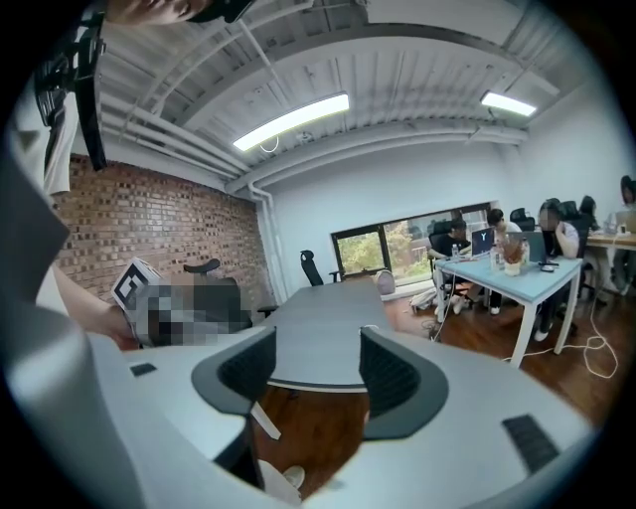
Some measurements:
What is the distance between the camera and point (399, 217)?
2.35 m
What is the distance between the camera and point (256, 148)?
2.05 m
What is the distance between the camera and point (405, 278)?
2.56 m
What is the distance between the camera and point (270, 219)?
2.63 m
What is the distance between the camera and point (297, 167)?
2.08 m
